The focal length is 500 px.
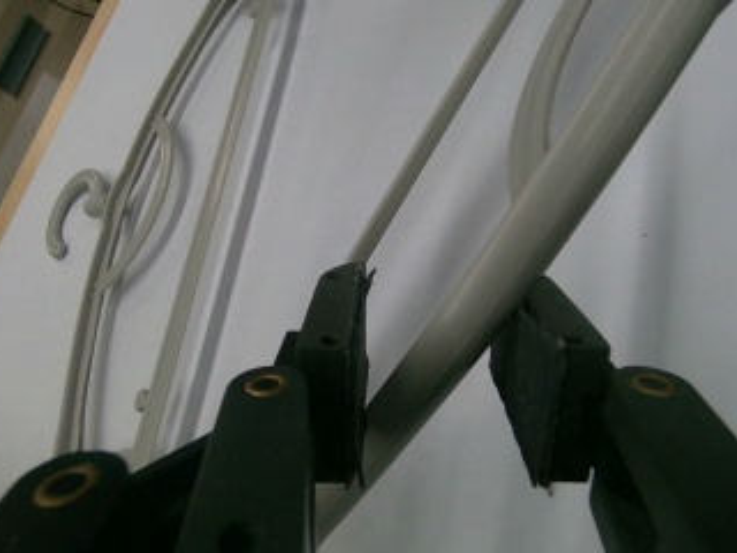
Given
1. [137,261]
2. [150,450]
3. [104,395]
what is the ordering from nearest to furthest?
[150,450], [104,395], [137,261]

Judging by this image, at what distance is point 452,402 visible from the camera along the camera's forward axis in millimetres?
171

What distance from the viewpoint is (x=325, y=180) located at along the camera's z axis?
0.24 meters

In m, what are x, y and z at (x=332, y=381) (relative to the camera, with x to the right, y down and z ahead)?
(-0.005, 0.016, 0.077)

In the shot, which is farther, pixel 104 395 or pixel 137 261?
pixel 137 261

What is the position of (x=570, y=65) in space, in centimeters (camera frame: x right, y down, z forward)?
(8.0, -8.4, 19.5)

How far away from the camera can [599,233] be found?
166 millimetres

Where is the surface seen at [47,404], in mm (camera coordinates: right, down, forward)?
(-184, 73, 288)

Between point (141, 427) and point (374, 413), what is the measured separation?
0.532 feet

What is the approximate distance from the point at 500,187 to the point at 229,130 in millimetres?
144

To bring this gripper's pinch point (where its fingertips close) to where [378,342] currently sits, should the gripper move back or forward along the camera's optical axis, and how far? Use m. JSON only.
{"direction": "forward", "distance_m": 0.081}

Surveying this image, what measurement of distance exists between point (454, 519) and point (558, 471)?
0.09 m

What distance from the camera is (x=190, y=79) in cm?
34.0

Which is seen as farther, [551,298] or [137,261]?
[137,261]

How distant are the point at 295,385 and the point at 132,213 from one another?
28.6 centimetres

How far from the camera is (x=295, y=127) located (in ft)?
0.88

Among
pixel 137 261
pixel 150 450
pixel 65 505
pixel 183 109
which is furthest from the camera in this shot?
pixel 183 109

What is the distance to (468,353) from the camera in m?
0.09

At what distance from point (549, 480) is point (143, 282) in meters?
0.26

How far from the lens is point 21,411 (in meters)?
0.30

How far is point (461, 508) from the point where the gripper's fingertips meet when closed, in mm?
81

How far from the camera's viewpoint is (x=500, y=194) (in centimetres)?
19.0

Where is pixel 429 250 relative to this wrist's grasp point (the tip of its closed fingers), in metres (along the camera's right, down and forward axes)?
(0.012, -0.018, 0.085)

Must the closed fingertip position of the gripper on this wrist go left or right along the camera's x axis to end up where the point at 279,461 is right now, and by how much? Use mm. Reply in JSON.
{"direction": "left", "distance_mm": 23}

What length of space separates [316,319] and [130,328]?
22.5 centimetres

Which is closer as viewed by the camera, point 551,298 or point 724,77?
point 551,298

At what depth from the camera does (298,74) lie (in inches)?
11.16
